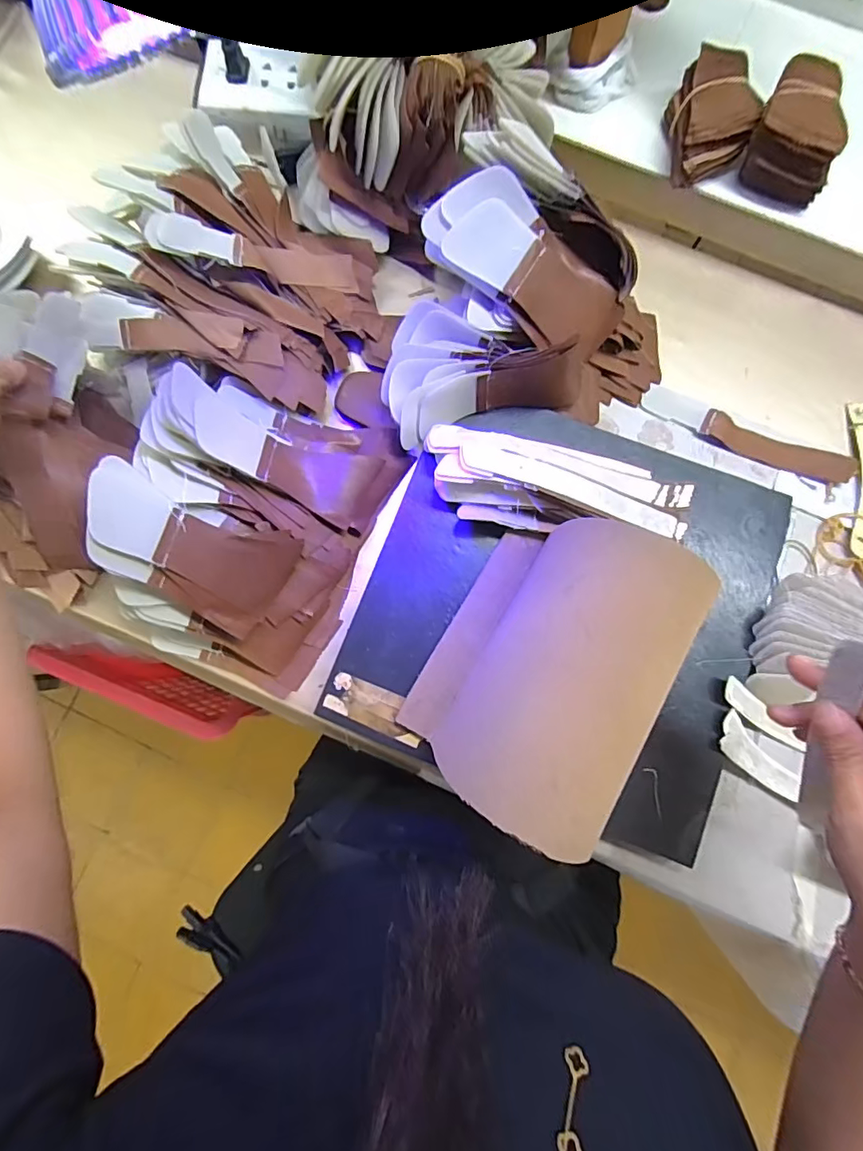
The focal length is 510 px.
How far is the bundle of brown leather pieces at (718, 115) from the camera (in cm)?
43.0
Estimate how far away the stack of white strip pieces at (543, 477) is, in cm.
39.5
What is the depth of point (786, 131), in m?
0.392
